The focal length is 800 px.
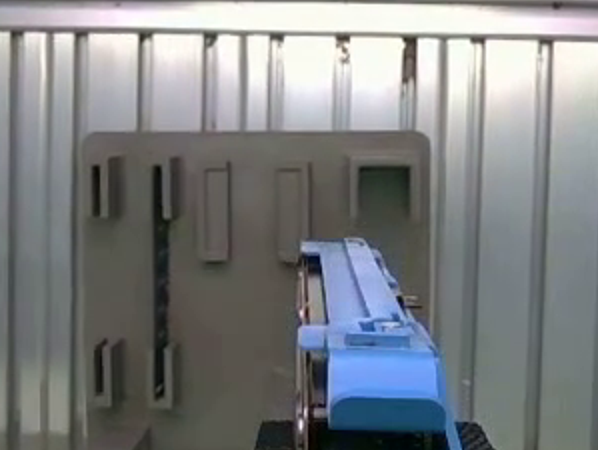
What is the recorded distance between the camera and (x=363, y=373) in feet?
0.422

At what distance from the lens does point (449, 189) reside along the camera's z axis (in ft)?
1.552

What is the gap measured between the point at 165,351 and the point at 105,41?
0.618ft

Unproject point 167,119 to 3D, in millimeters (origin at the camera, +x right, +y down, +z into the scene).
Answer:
(-80, -65, 478)

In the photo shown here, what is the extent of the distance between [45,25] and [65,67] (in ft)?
0.093

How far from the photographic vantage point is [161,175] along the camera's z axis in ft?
1.501

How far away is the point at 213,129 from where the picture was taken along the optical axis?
18.86 inches

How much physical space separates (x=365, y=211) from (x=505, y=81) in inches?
4.48

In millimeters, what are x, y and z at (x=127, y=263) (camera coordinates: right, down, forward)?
(-103, 22, 482)

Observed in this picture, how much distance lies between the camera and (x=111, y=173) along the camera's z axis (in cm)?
46.0

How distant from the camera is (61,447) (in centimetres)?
50.8

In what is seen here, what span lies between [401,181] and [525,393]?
0.149 metres

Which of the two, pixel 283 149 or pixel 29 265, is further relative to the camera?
pixel 29 265

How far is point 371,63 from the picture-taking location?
468 mm

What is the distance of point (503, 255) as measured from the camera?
0.475 meters

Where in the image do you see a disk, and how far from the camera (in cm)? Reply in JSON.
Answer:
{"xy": [383, 379], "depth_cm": 12.7}

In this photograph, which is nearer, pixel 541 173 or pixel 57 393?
pixel 541 173
